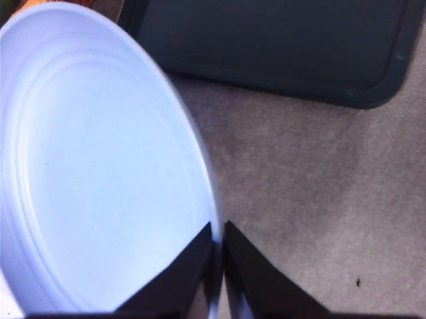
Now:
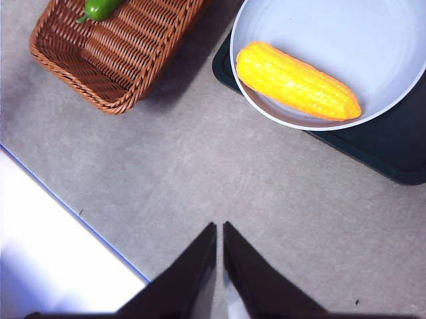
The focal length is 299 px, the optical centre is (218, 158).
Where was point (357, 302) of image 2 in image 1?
[358, 283]
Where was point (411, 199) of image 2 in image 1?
[385, 123]
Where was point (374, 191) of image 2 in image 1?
[335, 129]
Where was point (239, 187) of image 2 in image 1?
hidden
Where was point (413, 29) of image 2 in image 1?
out of view
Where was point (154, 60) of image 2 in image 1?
hidden
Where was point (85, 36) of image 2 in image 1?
out of view
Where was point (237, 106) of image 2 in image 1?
hidden
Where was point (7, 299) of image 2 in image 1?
out of view
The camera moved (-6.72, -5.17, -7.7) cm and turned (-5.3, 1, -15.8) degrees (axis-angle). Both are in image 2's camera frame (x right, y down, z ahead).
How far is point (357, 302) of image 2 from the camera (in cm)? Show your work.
Same point in image 1: (358, 283)
Lens distortion: small
With the camera's turn undone = (358, 283) rotated by (5.3, -1, 15.8) degrees = (313, 282)
Disparity in x = 313 - 357 = -44 px
Pixels from centre = 313 - 218 = 95 px
Depth = (focal length · move right - pixels from centre · move ahead) / disparity = (299 · (-6.72) - 95 · (-7.7)) / (-44) = (-2009.28 - (-731.5)) / (-44) = -1277.78 / (-44) = 29.0 cm
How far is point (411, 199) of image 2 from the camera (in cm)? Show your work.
Same point in image 1: (385, 123)
Lens distortion: small
With the camera's turn undone = (385, 123) rotated by (5.3, -1, 15.8) degrees = (387, 142)
Disparity in y = 142 - 199 = -57 px
Pixels from centre = 142 - 158 = -16 px
Depth = (focal length · move down - pixels from centre · move ahead) / disparity = (299 · (-5.17) - (-16) · (-7.7)) / (-57) = (-1545.83 - 123.2) / (-57) = -1669.03 / (-57) = 29.3 cm
